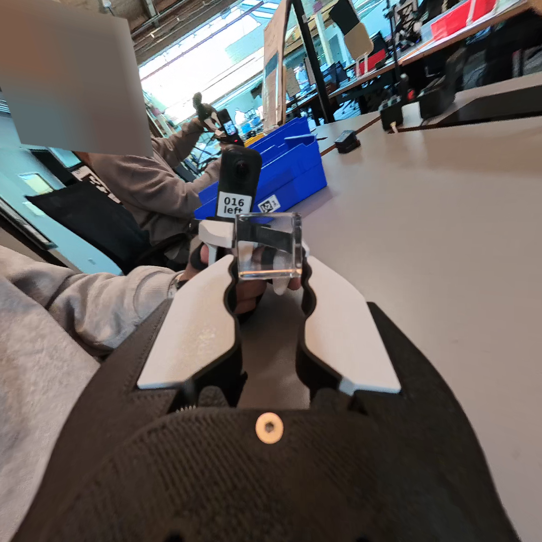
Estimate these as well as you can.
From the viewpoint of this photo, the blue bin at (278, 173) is 44.2 centimetres away.
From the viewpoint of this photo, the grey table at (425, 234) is 24.6 centimetres away.
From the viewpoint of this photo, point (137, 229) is 119.8 centimetres away.
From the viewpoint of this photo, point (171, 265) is 105.6 centimetres away.
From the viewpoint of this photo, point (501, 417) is 12.0 centimetres away.
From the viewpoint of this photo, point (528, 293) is 15.8 centimetres away.
